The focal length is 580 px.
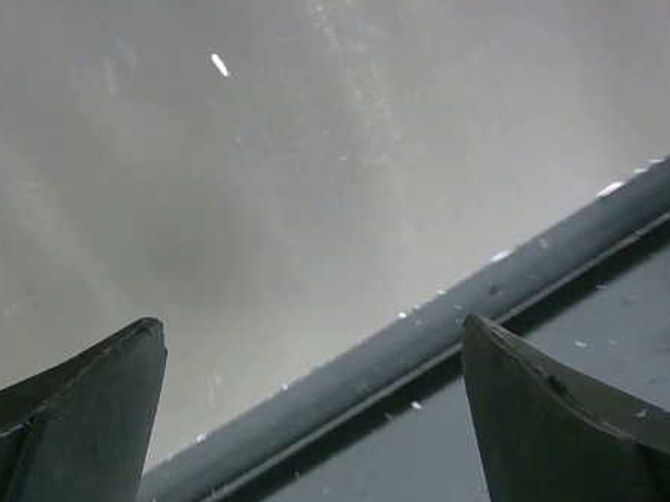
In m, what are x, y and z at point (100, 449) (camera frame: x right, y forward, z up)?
(-0.043, 0.103, -0.036)

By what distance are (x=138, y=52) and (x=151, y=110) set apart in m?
0.018

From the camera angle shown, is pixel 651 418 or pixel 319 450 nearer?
pixel 651 418

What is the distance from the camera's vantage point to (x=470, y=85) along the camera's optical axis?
21.8cm

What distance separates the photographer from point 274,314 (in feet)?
0.719

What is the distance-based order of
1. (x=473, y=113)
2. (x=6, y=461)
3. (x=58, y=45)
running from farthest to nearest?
(x=473, y=113), (x=58, y=45), (x=6, y=461)

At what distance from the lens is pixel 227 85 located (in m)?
0.190

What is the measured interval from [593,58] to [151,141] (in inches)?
6.79

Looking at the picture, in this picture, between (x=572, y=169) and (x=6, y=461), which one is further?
(x=572, y=169)

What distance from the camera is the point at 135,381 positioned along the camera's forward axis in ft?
0.406

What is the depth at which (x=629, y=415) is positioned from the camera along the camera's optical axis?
86 mm

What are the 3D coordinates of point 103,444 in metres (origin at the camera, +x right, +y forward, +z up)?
(-0.043, 0.105, -0.036)

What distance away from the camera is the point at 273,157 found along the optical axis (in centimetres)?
20.2

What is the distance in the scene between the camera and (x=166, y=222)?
0.196 meters

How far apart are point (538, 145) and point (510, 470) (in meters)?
0.156

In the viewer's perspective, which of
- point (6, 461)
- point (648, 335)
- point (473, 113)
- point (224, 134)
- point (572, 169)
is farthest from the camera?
point (648, 335)

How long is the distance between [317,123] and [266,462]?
5.54 inches

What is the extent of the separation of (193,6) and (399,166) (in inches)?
3.57

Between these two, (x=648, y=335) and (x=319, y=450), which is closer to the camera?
(x=319, y=450)

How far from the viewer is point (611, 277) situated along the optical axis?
26.8cm

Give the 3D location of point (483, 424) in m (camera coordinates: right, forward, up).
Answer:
(0.033, 0.130, -0.039)

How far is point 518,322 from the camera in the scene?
26.1 cm

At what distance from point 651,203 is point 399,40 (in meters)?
0.147
